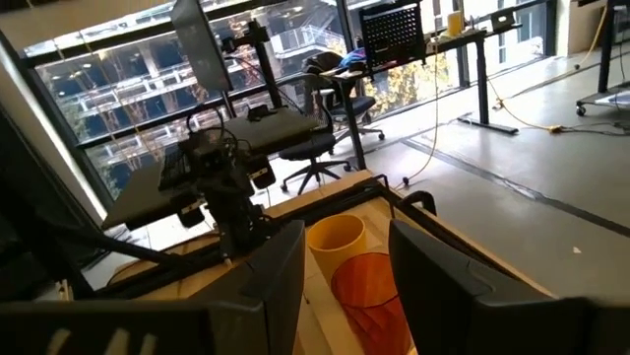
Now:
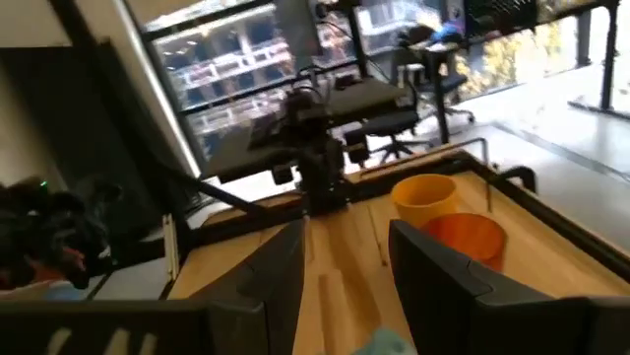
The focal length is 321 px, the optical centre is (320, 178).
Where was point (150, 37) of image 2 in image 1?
[30, 64]
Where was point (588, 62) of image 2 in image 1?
[469, 85]
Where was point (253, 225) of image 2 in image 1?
[170, 275]
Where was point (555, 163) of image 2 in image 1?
[452, 173]
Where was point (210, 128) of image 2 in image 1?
[116, 159]
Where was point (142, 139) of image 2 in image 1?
[21, 197]
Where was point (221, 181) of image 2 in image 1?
[129, 228]
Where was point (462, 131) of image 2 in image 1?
[375, 149]
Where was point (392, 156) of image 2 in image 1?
[313, 178]
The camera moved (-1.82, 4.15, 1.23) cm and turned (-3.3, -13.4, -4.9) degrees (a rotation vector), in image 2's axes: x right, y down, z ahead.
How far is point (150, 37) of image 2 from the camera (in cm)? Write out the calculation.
Match in image 1: (30, 64)
Lens distortion: small
Without the rotation = (30, 64) rotated by (3.3, 13.4, 4.9) degrees = (149, 44)
Disparity in y = 44 - 37 = 7 px, too small to triangulate
Depth ~ 362.2 cm
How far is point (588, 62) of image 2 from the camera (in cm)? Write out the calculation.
Match in image 1: (469, 85)
Lens distortion: small
Without the rotation = (469, 85) rotated by (3.3, 13.4, 4.9) degrees = (588, 67)
Disparity in y = 67 - 62 = 5 px, too small to triangulate
Depth ~ 379.3 cm
